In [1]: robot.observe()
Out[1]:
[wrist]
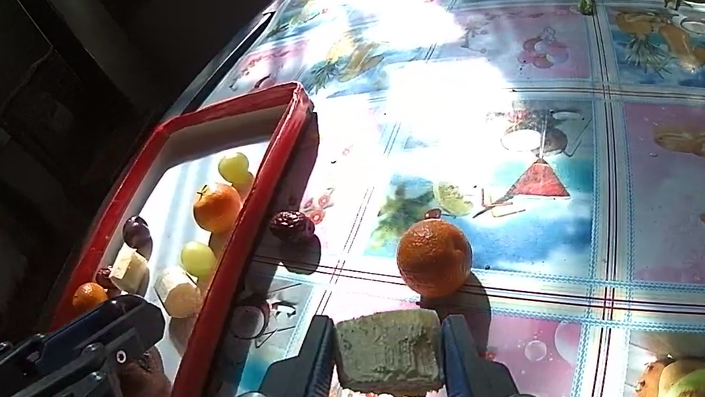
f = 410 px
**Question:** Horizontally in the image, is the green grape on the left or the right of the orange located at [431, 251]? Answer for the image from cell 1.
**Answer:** left

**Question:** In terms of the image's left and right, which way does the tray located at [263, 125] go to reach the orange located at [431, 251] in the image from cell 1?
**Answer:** right

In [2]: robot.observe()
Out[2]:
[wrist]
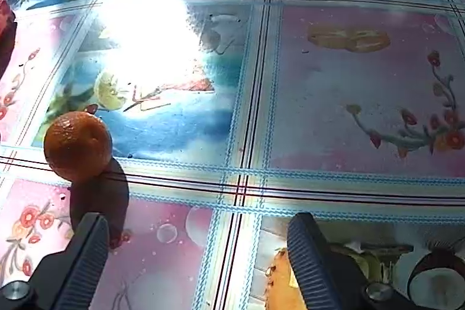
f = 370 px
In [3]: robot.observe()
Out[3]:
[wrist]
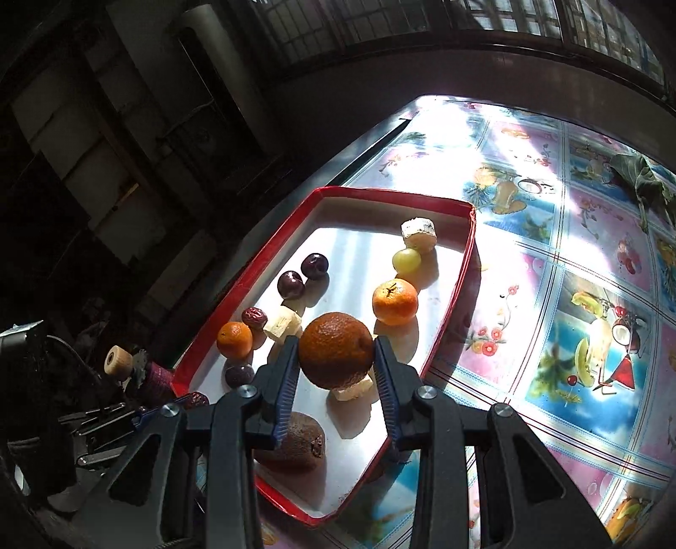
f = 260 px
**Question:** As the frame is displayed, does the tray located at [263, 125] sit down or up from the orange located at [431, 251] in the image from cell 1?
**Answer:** up

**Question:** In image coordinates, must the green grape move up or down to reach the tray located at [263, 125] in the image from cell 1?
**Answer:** up

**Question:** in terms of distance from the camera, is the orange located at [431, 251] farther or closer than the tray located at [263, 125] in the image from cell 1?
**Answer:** closer

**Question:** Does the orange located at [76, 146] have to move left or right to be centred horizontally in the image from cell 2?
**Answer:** right

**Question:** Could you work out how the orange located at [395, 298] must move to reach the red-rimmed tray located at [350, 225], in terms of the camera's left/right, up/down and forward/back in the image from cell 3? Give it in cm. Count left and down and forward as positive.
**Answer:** 2.5, -7.5, 11.3

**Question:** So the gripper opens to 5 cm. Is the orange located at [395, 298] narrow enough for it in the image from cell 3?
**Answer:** yes

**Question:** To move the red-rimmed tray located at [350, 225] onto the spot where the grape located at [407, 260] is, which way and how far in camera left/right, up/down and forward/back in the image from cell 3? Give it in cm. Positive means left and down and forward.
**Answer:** -4.3, 4.6, -8.1

